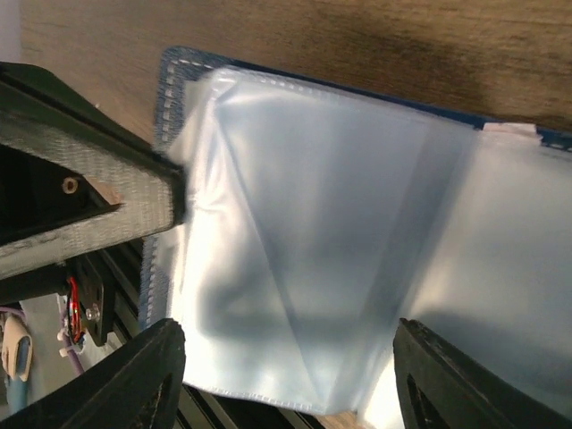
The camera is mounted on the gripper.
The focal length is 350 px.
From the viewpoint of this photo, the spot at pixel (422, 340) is 81 millimeters away.
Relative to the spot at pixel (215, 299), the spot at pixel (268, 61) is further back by 39 millimeters.
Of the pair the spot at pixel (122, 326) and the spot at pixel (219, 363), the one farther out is the spot at pixel (122, 326).
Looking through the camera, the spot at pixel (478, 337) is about 90 millimeters away.
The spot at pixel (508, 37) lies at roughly 83 millimeters from the camera.
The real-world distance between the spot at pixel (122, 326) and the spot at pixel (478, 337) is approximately 270 millimeters.
